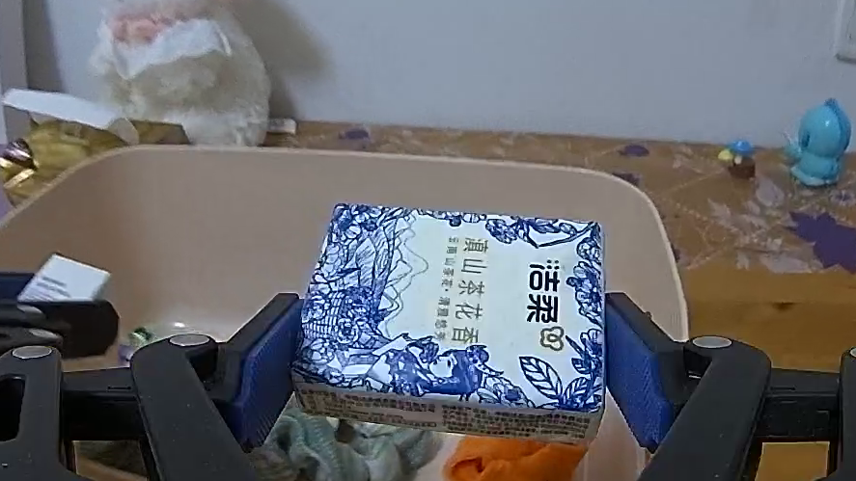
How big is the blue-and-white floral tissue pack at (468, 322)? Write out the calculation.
True size ~ 5.4 cm
Edge pixels: (304, 307), (603, 335)
Apparent size = sqrt((603 - 304)**2 + (335 - 307)**2) = 300 px
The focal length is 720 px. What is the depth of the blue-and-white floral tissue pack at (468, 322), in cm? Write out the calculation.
Distance from the camera = focal length * true size / apparent size = 720 * 5.4 / 300 = 13.0 cm
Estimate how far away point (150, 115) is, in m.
0.538
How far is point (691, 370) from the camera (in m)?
0.096
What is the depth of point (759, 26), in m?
0.567
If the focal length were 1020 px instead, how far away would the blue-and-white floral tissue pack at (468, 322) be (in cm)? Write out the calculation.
Distance from the camera = focal length * true size / apparent size = 1020 * 5.4 / 300 = 18.4 cm
